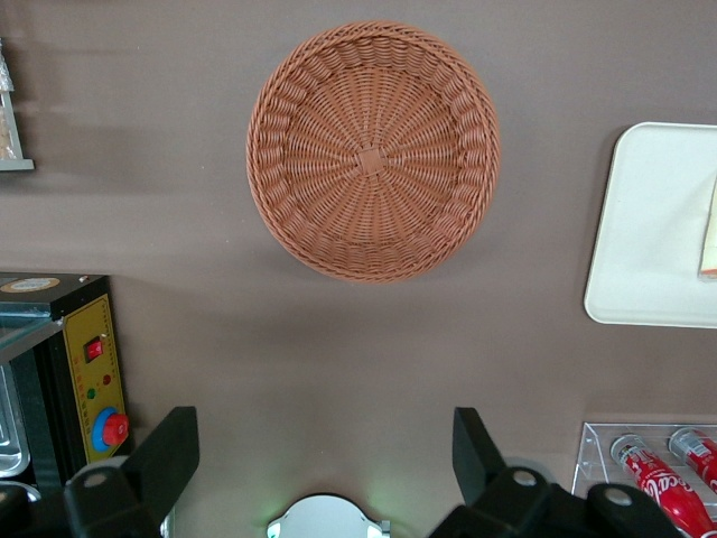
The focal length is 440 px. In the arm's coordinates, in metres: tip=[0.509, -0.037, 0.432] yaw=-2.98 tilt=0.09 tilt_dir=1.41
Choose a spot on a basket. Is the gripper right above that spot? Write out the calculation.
Basket: at (372, 165)
Going straight down, the gripper lands at: (359, 234)
Gap right in the picture ≈ 0.017 m
Gap up in the picture ≈ 0.088 m
Picture right, in the arm's axes = (cos(yaw), sin(yaw)) = (cos(-2.98), sin(-2.98)) = (-0.987, -0.161)
Picture up, in the arm's axes = (-sin(yaw), cos(yaw)) = (0.161, -0.987)
Move = gap right * picture right + gap up * picture up = 0.017 * (-0.987, -0.161) + 0.088 * (0.161, -0.987) = (-0.003, -0.090) m
Goal = tip + move = (0.509, -0.037) + (-0.003, -0.090) = (0.506, -0.127) m
Distance to move = sqrt((-0.003)^2 + (-0.090)^2) = 0.090 m
Lined up (within 0.02 m)? 0.090 >= 0.02, so no
